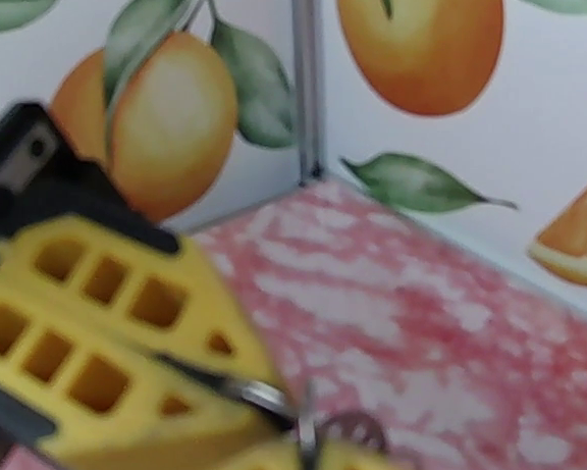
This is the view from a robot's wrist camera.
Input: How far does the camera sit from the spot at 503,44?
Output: 0.668 meters
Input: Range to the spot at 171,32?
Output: 0.814 meters
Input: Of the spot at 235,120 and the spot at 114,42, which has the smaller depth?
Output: The spot at 114,42
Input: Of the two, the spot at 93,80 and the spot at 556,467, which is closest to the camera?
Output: The spot at 556,467
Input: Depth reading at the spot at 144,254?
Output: 0.130 meters
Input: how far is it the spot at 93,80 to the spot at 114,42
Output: 0.052 meters
